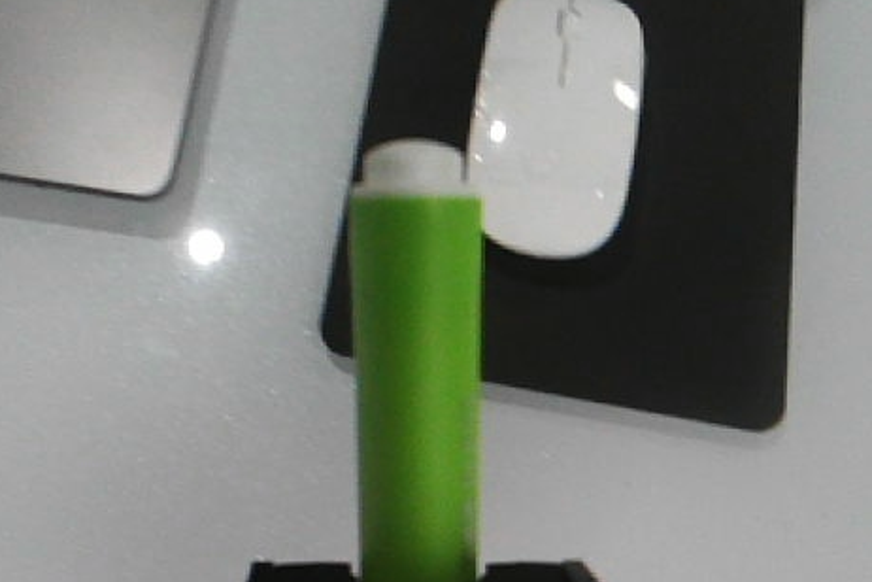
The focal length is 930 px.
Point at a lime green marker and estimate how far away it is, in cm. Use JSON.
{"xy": [416, 216], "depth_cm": 9.5}
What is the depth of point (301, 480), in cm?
31.1
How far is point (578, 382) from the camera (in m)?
0.322
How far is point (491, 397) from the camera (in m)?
0.322
